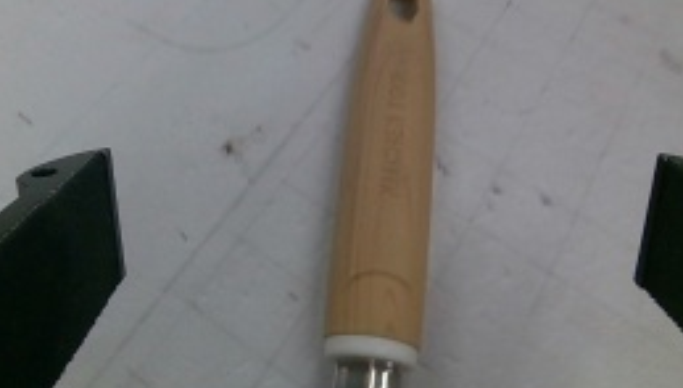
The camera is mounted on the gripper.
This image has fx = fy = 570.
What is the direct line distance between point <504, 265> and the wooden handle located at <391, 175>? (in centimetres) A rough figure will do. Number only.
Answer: 4
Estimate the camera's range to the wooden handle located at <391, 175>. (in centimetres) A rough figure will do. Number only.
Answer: 14
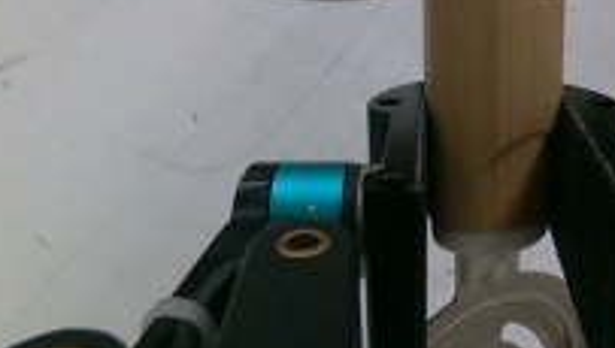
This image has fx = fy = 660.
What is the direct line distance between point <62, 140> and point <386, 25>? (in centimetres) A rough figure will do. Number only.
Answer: 14
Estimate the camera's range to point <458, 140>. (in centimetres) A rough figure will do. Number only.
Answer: 9
